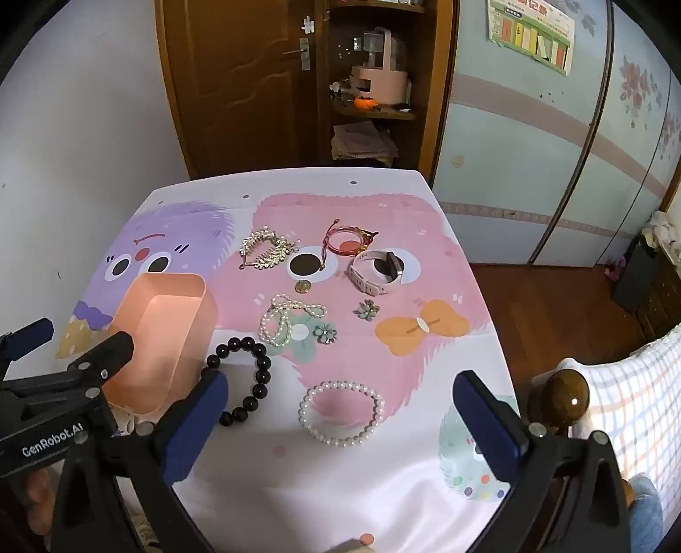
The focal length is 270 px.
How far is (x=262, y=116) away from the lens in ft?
4.178

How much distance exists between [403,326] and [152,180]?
1.436 m

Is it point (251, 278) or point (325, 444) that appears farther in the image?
point (251, 278)

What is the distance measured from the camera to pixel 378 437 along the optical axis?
210 mm

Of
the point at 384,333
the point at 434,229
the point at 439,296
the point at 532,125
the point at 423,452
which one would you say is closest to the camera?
the point at 423,452

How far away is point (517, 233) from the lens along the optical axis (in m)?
1.135

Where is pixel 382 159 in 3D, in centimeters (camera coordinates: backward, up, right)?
(-113.6, 54.0, 19.2)

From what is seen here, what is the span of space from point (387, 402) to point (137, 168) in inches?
55.36

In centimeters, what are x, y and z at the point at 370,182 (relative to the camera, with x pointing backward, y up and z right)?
(-52.1, 19.3, 6.1)

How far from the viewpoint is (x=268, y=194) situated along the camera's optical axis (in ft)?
1.608

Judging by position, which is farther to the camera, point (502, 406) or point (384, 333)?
point (384, 333)

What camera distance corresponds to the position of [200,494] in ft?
0.524

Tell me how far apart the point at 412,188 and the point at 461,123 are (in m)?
0.509

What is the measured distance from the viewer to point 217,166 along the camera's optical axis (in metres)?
1.476

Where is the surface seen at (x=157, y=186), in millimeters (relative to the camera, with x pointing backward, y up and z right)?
(-1132, 502, -978)

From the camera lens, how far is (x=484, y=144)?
0.807 meters

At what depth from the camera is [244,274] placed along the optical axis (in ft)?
1.138

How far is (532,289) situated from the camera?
1219 millimetres

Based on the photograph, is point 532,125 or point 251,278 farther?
point 532,125

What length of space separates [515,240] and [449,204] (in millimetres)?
488

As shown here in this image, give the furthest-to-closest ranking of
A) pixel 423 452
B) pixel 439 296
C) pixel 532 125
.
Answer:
pixel 532 125 > pixel 439 296 > pixel 423 452

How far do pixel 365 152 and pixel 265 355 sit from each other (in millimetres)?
1069

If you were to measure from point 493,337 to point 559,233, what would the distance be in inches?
53.84
